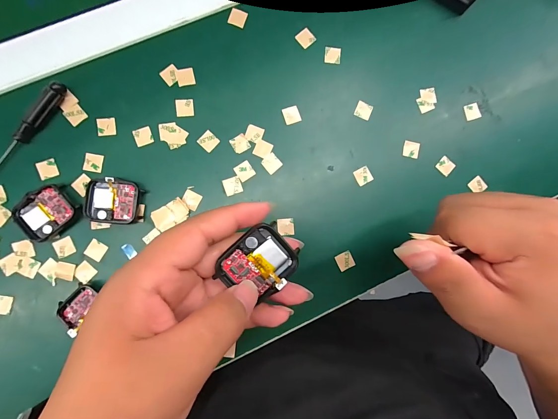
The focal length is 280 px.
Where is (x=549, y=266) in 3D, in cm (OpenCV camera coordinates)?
(13.0, 2.8, 13.5)

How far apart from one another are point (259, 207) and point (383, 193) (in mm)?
151

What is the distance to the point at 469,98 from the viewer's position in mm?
282

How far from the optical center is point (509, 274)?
0.465 feet

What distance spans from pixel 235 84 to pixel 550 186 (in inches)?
13.22

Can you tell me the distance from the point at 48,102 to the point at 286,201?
219 millimetres

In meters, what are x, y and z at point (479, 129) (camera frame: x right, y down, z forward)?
(0.201, -0.080, 0.281)

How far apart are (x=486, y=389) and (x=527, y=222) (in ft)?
0.949

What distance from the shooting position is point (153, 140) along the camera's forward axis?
0.254 m

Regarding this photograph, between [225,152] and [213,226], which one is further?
[225,152]

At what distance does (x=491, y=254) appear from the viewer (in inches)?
5.80

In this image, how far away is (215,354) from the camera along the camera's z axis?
0.395 ft

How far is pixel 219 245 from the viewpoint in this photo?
6.64 inches

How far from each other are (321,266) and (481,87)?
243 mm

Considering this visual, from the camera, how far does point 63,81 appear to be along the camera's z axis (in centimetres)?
24.6

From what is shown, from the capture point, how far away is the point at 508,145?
284 millimetres

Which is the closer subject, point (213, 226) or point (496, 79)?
point (213, 226)

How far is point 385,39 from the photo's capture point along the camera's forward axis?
27.6 centimetres

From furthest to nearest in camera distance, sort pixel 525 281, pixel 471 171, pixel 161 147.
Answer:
pixel 471 171, pixel 161 147, pixel 525 281

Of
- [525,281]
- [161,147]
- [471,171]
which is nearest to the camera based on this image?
[525,281]

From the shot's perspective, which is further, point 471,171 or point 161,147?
point 471,171

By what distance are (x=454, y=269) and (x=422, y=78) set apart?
0.220 m

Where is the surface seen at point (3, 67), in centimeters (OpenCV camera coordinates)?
(-24.6, -12.7, 25.0)
